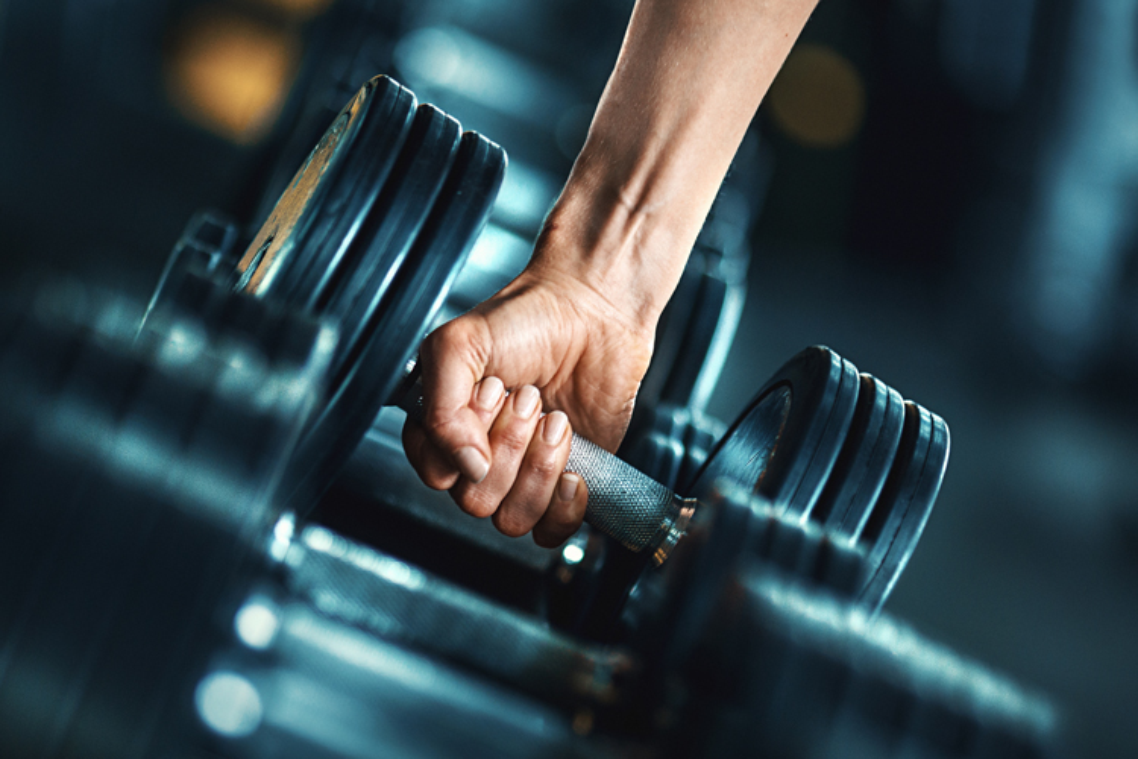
[INFO] the dumbbell at (x=404, y=272) depth from viewpoint (mm): 431
[INFO] the black weight plate at (x=402, y=314) depth from viewpoint (mm): 428
[INFO] the surface at (x=396, y=264) depth from viewpoint (mm): 428
